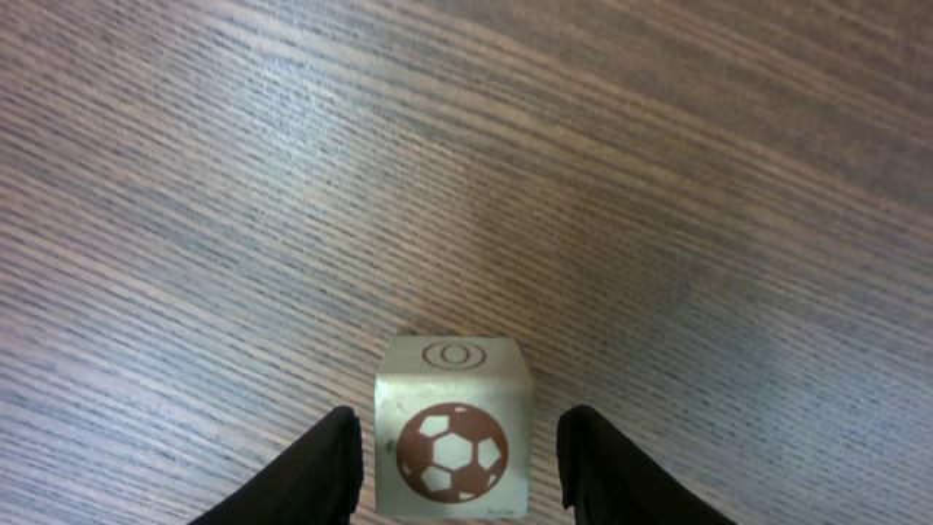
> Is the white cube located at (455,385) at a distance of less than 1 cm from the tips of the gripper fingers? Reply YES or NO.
NO
